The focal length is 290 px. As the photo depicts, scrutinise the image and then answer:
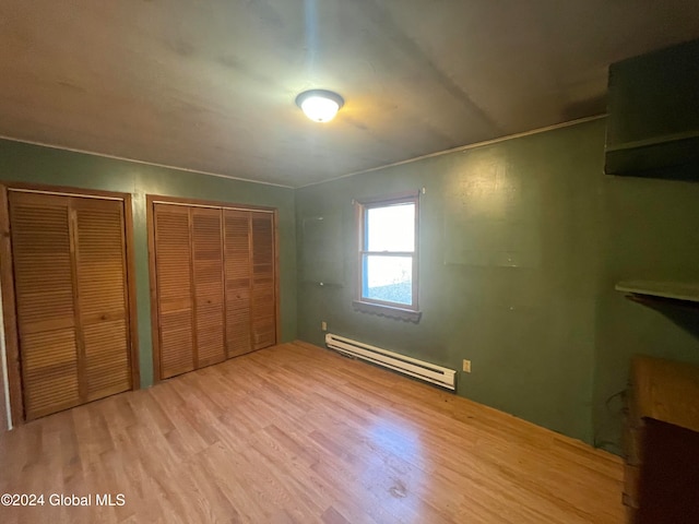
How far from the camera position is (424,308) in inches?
114

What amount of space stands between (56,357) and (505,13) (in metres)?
3.84

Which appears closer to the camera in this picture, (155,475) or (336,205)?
(155,475)

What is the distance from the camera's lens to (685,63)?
4.15ft

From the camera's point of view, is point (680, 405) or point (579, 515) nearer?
point (680, 405)

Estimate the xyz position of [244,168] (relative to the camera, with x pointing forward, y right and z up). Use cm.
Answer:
(320, -118, 104)

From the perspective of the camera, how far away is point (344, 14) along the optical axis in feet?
3.48

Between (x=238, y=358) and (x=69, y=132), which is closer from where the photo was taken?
(x=69, y=132)

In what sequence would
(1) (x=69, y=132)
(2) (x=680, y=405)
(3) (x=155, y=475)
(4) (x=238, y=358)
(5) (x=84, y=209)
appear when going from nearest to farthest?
1. (2) (x=680, y=405)
2. (3) (x=155, y=475)
3. (1) (x=69, y=132)
4. (5) (x=84, y=209)
5. (4) (x=238, y=358)

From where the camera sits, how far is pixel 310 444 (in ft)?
6.76

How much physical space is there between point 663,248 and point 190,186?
401cm

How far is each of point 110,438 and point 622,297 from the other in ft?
12.2

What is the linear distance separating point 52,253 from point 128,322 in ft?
2.81

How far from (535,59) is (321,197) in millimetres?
2837

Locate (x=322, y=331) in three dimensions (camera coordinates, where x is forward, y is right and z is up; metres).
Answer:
(3.97, -0.37, -0.96)

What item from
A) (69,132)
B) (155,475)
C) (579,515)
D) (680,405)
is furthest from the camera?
(69,132)

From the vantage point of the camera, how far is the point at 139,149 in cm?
252

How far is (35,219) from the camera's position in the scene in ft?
7.66

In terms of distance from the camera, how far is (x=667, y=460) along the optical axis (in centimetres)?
105

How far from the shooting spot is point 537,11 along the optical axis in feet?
3.47

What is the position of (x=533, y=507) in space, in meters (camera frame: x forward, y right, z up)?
(1.56, 1.00, -1.34)

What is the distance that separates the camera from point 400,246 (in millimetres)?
3170

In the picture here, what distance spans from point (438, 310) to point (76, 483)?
2.87 meters
